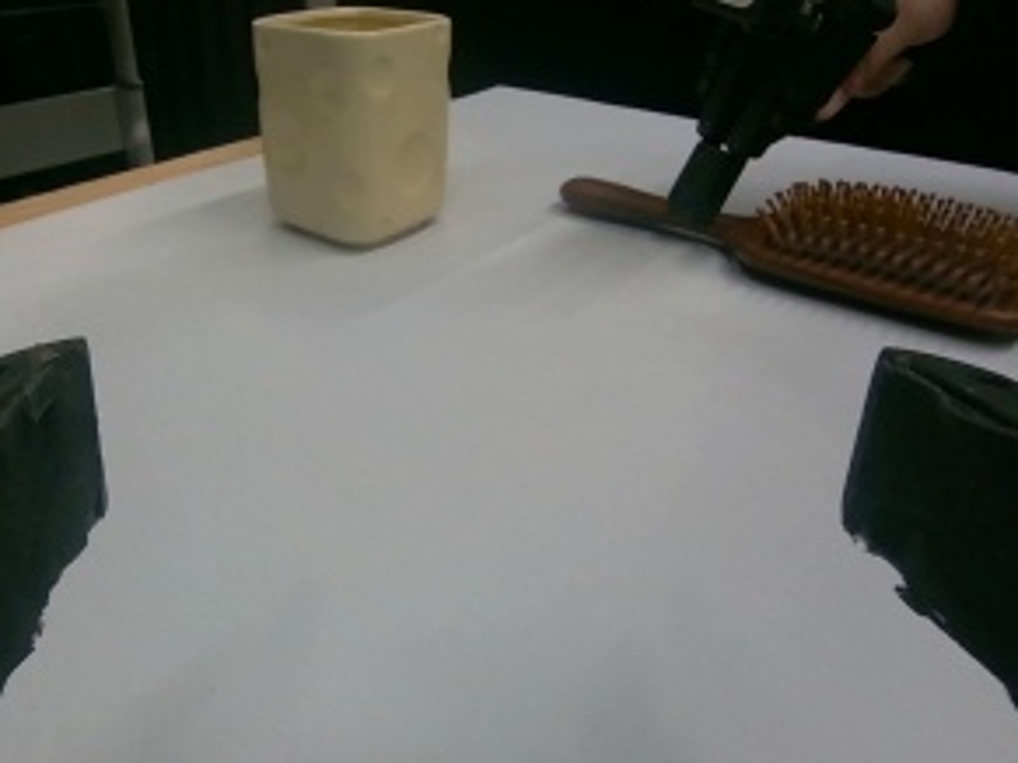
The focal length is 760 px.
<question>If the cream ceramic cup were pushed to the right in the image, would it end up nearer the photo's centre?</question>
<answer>Yes</answer>
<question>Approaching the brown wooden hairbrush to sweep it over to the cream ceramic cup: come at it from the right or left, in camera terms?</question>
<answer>Right</answer>
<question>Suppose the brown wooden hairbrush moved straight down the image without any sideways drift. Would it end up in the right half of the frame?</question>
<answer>Yes</answer>
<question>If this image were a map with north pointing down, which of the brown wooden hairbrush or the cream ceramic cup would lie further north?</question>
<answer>The brown wooden hairbrush</answer>
